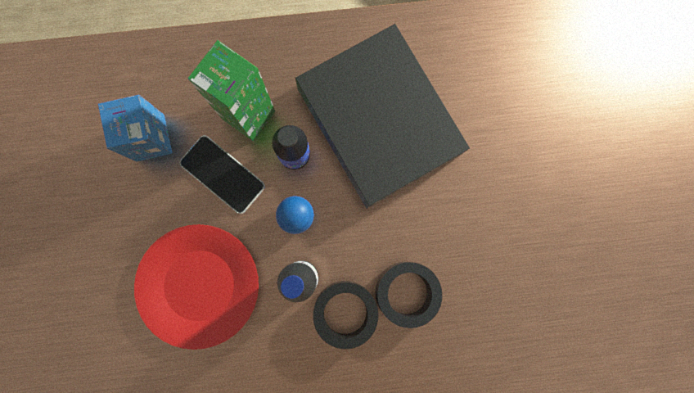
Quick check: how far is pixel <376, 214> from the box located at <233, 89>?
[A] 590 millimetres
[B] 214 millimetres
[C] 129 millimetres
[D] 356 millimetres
D
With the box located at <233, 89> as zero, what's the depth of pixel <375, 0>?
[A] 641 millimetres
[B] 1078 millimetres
B
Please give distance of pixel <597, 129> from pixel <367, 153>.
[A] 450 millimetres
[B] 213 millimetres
A
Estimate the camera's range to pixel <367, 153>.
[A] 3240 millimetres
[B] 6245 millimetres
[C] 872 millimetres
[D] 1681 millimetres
C
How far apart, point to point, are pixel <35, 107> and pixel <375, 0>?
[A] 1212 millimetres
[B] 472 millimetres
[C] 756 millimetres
A
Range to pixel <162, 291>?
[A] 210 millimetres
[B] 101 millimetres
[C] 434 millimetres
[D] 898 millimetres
D
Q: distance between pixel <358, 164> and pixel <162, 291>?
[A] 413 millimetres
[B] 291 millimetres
A
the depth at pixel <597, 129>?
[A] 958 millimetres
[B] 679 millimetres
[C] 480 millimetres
A
